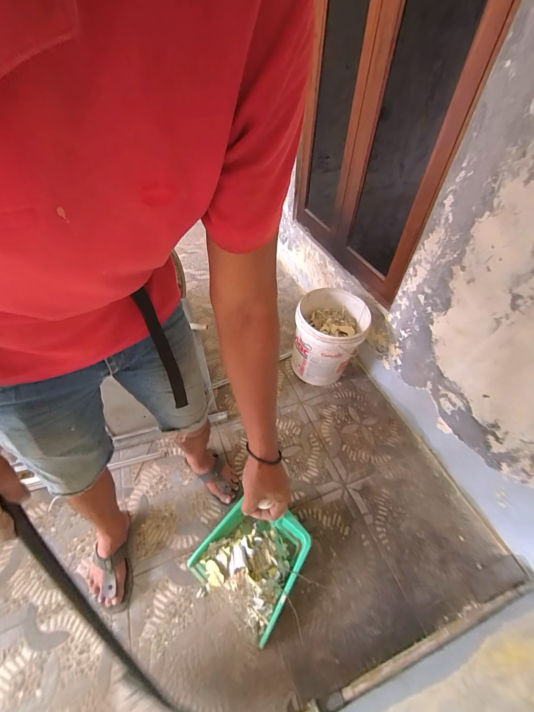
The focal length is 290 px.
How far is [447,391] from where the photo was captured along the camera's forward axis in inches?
40.09

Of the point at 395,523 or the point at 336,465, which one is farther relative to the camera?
the point at 336,465

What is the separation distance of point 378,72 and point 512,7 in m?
0.443

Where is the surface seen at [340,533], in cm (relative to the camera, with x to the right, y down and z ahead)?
(25.3, 61.1, 99.7)

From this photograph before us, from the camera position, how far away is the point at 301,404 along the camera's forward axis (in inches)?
52.65

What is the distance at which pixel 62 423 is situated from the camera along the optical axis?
0.486 m

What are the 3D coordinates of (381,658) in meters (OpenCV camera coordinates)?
(0.315, 0.830, 0.795)

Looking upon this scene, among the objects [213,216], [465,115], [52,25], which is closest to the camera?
[52,25]

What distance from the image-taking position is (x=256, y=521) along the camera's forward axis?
1.005 metres

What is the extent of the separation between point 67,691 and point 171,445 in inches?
26.63

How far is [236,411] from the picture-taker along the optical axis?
1.298 meters

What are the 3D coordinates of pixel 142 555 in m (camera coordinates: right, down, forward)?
(-0.406, 0.649, 0.945)

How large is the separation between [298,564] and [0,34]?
1.110 metres

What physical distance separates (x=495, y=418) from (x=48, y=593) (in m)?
1.457

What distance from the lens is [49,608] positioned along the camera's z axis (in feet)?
2.800

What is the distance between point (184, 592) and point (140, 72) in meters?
1.158

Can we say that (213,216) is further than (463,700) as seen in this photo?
No

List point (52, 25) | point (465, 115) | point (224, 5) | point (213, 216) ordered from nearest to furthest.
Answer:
point (52, 25) < point (224, 5) < point (213, 216) < point (465, 115)

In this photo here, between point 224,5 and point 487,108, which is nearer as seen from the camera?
point 224,5

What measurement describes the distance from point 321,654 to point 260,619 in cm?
18.6

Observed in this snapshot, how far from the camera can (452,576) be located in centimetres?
92.0

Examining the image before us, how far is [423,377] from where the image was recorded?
110.8 centimetres

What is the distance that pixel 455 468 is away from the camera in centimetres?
106.7
